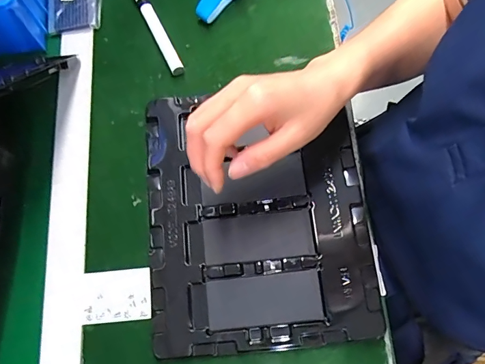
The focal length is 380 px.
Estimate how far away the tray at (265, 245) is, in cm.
39.6
